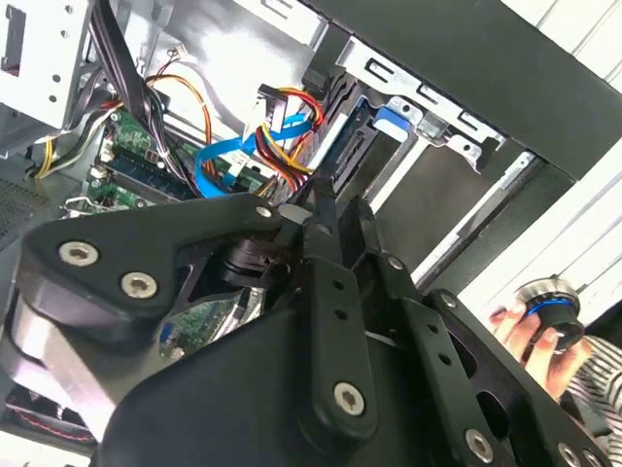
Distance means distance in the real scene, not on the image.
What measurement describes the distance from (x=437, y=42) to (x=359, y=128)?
5.4 centimetres

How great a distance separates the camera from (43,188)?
0.35 m

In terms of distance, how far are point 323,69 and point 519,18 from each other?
76mm

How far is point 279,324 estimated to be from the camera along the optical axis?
0.08 meters

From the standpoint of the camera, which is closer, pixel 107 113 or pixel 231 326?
pixel 107 113

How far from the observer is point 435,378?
0.250 feet

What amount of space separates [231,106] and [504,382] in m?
0.31

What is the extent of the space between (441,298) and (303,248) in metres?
0.05

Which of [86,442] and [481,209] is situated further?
[86,442]

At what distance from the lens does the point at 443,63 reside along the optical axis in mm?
151

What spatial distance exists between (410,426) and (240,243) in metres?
0.06

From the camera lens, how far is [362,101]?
0.19m

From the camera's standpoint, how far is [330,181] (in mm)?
159

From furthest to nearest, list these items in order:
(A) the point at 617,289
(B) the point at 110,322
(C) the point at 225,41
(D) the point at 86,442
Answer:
1. (A) the point at 617,289
2. (D) the point at 86,442
3. (C) the point at 225,41
4. (B) the point at 110,322

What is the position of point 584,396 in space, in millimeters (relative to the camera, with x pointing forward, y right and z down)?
(713, 516, 308)

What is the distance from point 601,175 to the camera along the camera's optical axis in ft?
1.20

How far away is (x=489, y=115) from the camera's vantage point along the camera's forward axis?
0.530 ft

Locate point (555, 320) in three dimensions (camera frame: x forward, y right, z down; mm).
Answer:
(403, 260, 94)

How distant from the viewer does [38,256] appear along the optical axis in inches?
2.49

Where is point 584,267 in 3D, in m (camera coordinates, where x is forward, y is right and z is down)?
(0.422, 0.305, 0.039)

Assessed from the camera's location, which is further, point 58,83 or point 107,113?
point 107,113

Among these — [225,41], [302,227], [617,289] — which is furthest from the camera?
[617,289]

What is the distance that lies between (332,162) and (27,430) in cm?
34.8
